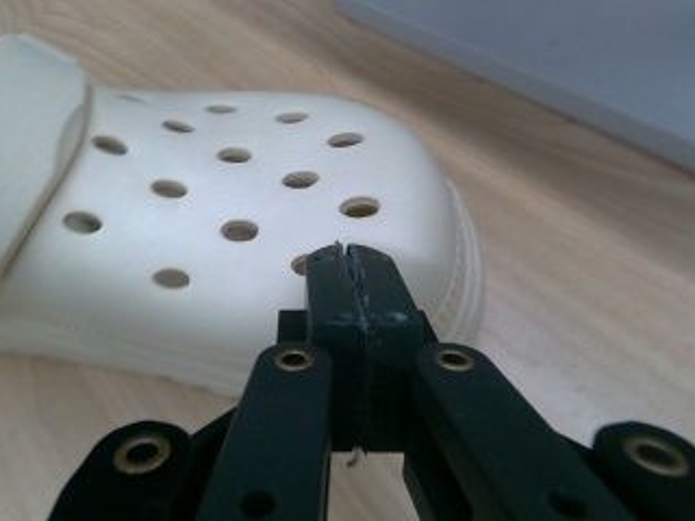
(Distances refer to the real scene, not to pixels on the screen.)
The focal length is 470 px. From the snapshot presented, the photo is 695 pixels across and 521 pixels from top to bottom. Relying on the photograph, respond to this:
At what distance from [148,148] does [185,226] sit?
0.04 metres

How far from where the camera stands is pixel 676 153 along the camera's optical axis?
0.18 m

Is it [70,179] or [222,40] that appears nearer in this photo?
[70,179]

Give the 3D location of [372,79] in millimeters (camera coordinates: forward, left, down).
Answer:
(229, -12, -87)

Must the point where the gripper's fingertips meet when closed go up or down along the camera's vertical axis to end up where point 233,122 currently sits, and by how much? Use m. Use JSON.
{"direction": "up", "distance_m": 0.056}

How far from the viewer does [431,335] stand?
86 millimetres

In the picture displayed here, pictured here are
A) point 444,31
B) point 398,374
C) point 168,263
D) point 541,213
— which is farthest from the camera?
point 444,31

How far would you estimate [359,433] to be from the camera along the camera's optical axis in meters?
0.08

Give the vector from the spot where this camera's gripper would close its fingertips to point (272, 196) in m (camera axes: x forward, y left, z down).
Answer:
(0.027, 0.022, -0.026)

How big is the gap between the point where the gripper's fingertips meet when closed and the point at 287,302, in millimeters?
14

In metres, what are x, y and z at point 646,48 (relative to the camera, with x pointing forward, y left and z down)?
(0.199, -0.119, -0.085)

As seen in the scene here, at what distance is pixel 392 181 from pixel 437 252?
2.9 centimetres

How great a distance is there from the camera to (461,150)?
0.20 metres

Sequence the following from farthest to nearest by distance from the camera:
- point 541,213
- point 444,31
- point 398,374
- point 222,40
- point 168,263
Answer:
point 222,40 > point 444,31 > point 541,213 > point 168,263 > point 398,374

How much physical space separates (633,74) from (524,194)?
65mm

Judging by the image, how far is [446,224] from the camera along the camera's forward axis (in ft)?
0.45

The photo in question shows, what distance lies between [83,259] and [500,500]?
4.39 inches

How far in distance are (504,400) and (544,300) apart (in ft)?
0.36

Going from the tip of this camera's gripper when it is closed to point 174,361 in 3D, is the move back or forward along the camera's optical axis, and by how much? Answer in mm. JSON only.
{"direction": "forward", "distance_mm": 32}

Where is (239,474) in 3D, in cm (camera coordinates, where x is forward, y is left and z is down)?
(5.0, 1.2, 2.3)

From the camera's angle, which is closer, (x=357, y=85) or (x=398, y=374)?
(x=398, y=374)

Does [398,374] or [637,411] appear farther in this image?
[637,411]

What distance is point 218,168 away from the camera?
0.490 ft

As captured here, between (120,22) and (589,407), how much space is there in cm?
32.6

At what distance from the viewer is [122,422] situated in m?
0.17

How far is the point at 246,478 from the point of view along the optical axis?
5.0cm

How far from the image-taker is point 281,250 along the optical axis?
4.85 inches
